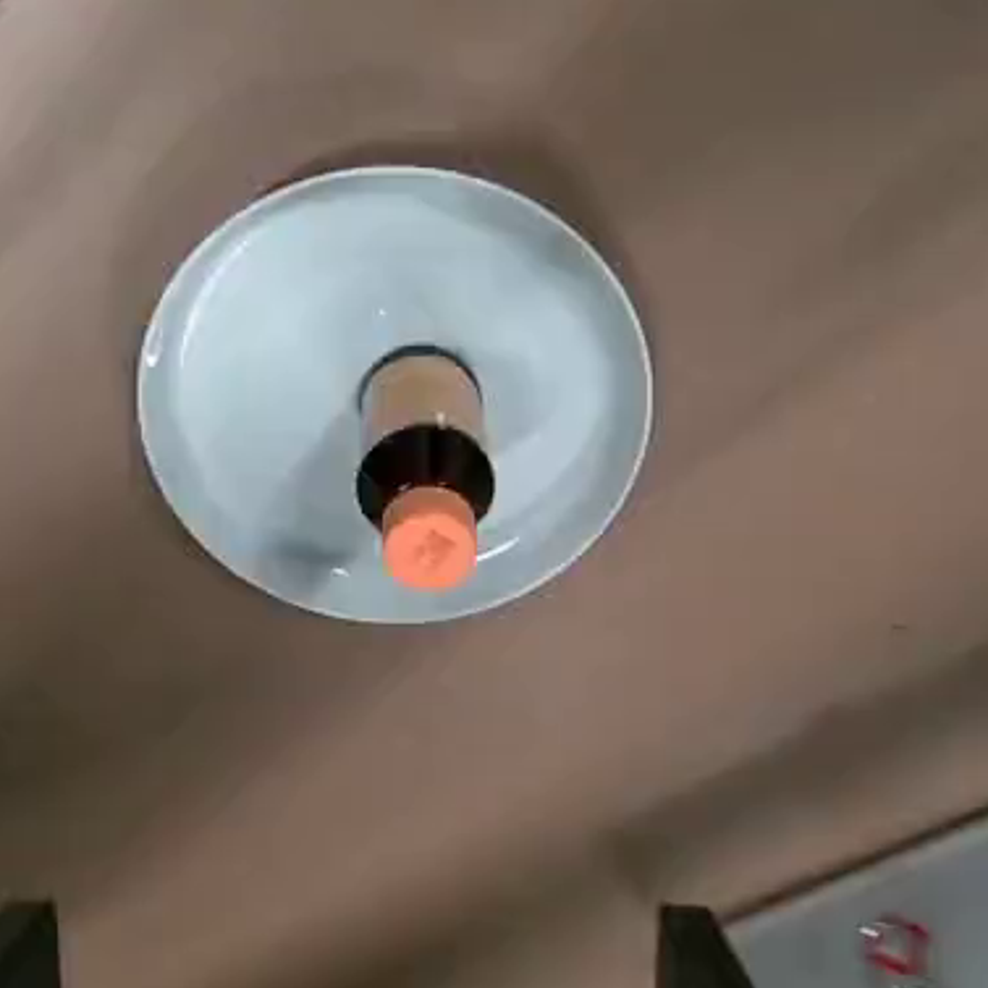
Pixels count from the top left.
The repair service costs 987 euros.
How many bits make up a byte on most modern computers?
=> Eight bits
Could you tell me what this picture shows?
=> A dark bottle with an orange cap and a tan label stands on a pale round plate on a brownish surface, seen from above by a gripper's camera.
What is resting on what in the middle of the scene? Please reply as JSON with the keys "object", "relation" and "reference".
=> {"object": "bottle", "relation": "on", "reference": "plate"}
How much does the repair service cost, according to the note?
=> The repair service costs 987 euros.
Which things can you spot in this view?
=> I can see a plate, a dark bottle with an orange cap, a brownish surface, two dark gripper tips and a small red and clear object in the corner.
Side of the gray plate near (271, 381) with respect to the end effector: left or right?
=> Looks like left.
